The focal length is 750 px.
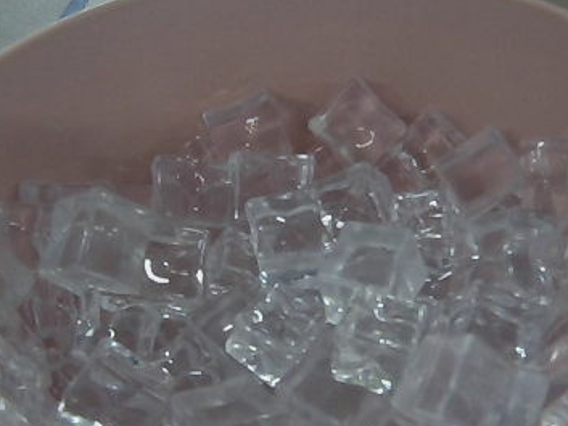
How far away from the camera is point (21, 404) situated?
16.1 cm

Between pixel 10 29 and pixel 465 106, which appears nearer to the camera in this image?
pixel 465 106

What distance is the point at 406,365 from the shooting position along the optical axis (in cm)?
16.5

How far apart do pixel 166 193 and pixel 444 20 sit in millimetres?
102

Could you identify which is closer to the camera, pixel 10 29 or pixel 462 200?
pixel 462 200

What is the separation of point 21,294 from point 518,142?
0.502ft

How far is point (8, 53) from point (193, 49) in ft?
0.188

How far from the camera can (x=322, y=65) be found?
0.251 m

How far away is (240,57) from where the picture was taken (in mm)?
249

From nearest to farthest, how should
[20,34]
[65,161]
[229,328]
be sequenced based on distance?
[229,328] → [65,161] → [20,34]

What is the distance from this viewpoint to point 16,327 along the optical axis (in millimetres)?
194

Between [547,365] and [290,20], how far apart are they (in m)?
0.135

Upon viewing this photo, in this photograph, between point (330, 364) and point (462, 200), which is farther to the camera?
point (462, 200)

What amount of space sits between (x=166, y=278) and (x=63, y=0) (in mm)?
277

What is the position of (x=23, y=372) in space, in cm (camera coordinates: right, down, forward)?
(-6.0, 3.7, 17.1)

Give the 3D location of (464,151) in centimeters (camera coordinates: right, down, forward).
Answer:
(5.6, -1.9, 23.1)

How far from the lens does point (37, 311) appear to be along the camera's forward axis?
0.206 m

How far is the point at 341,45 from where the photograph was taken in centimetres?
24.7

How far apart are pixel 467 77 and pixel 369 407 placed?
0.392 feet

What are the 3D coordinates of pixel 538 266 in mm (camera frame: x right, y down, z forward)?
(68, 14, 200)

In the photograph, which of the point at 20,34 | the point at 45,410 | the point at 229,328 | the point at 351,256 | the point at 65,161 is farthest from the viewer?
the point at 20,34

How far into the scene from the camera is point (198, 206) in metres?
0.235

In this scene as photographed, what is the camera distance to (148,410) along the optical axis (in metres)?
0.173
